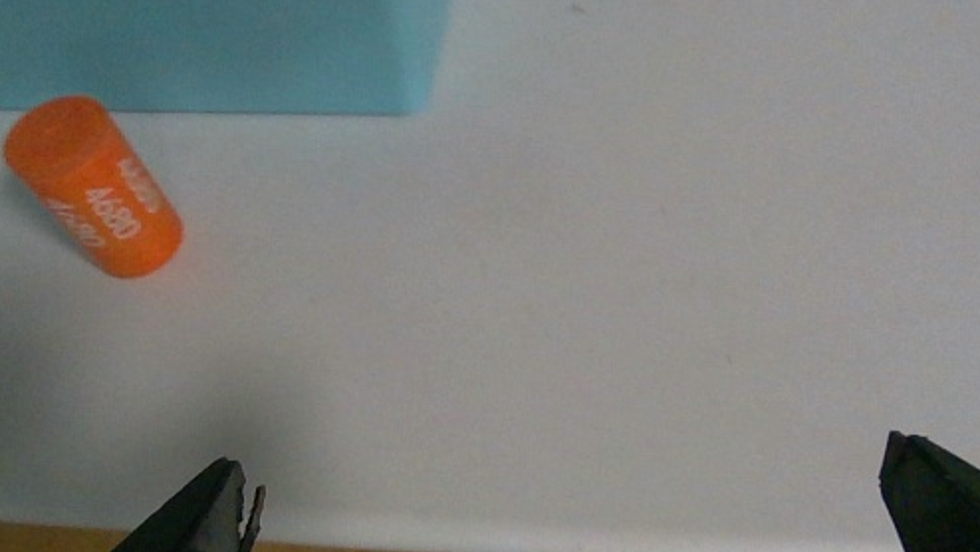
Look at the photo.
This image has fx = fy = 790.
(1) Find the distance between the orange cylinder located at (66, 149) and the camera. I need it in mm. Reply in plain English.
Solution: Seen from the camera, the orange cylinder located at (66, 149) lies at a depth of 330 mm.
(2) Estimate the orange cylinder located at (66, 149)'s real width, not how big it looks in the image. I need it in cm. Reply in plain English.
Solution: The orange cylinder located at (66, 149) has a width of 4.4 cm.
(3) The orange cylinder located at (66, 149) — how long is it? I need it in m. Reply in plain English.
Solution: A ruler laid along the orange cylinder located at (66, 149) would read about 0.089 m.
